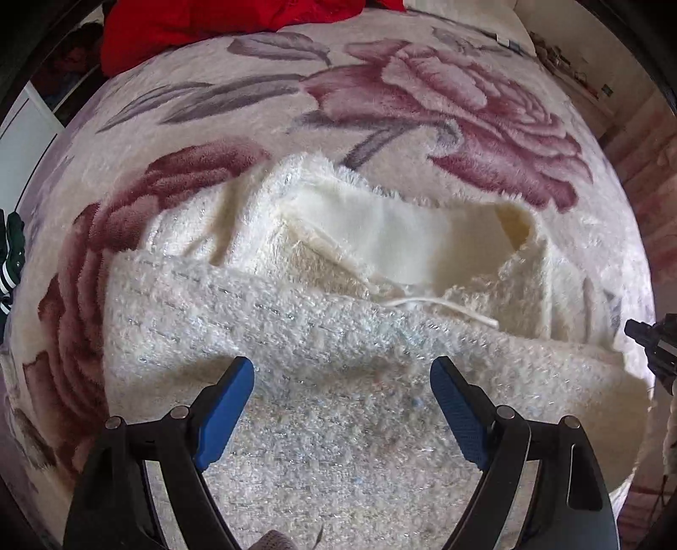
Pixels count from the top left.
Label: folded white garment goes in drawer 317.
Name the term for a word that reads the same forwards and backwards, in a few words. A palindrome
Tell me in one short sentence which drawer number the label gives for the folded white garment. The label says it goes in drawer 317.
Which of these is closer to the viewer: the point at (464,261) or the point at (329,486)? the point at (329,486)
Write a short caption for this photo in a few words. Robot gripper folding a white garment
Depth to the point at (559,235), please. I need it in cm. 21.1 cm
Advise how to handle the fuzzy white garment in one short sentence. Grip it gently so the textured threads don't snag or pull.
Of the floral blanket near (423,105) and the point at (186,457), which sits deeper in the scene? the floral blanket near (423,105)
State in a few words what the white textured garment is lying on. A bed cover with a flower pattern
